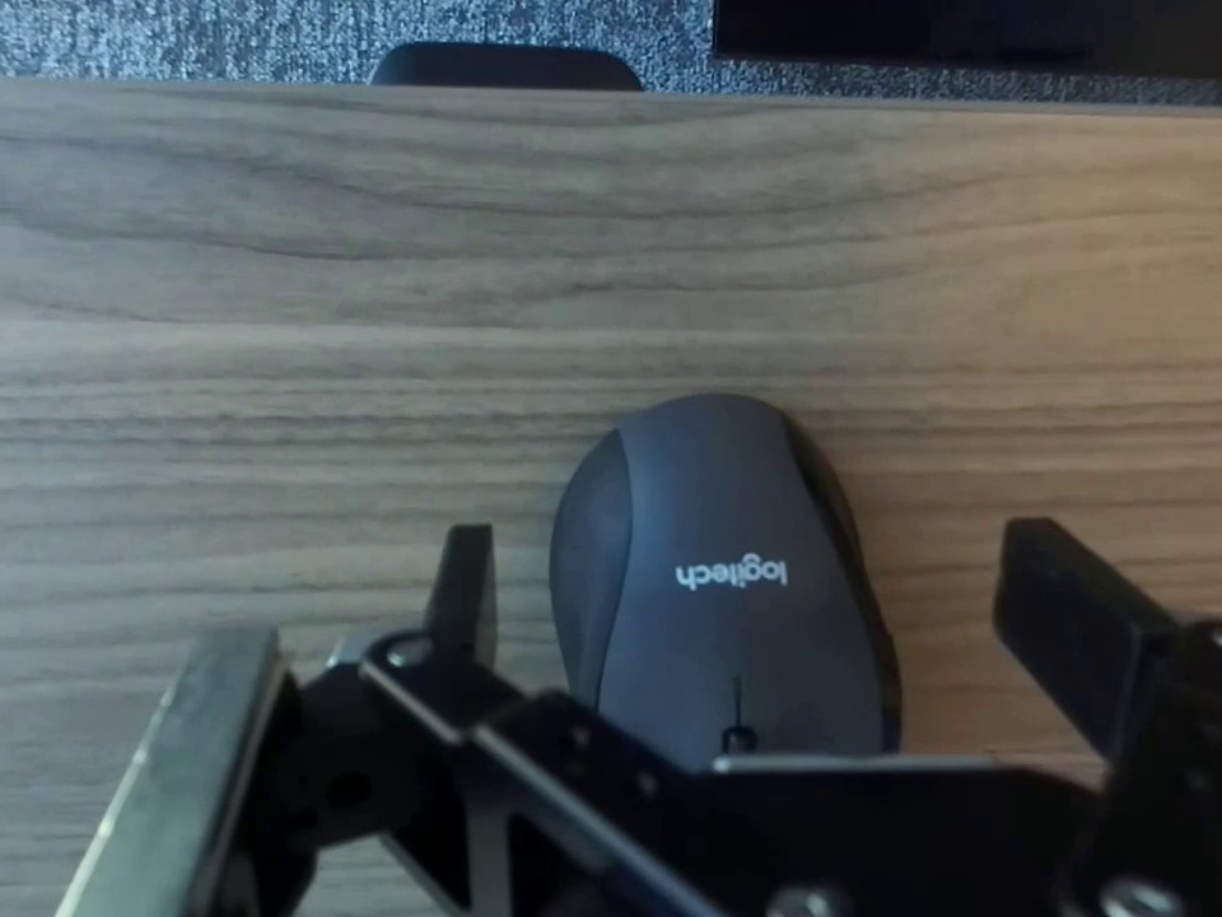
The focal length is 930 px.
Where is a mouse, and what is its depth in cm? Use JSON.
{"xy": [724, 522], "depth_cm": 17.8}
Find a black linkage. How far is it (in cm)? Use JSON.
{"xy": [863, 828], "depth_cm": 8.7}
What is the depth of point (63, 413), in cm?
20.3
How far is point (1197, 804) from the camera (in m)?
0.080
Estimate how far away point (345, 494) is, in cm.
20.6
